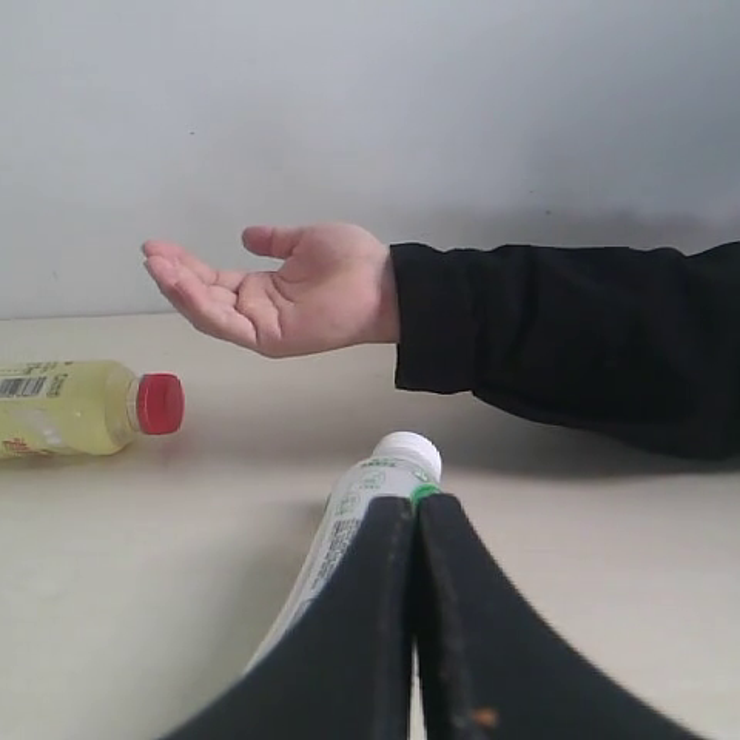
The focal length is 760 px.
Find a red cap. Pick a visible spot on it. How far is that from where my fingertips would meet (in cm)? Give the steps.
Where the fingertips would meet: pixel (414, 552), depth: about 12.0 cm
Red cap: pixel (162, 393), depth: about 49.7 cm
Ahead = object depth - fingertip depth = 49.7 - 12.0 = 37.7 cm
Right of the fingertips: about -15.9 cm
Down from the fingertips: about 0.2 cm
Total distance = sqrt(ahead^2 + right^2 + down^2) = sqrt(37.7^2 + (-15.9)^2 + 0.2^2) = 40.9 cm
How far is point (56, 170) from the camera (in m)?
0.659
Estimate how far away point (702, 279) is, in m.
0.399
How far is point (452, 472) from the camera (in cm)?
47.4
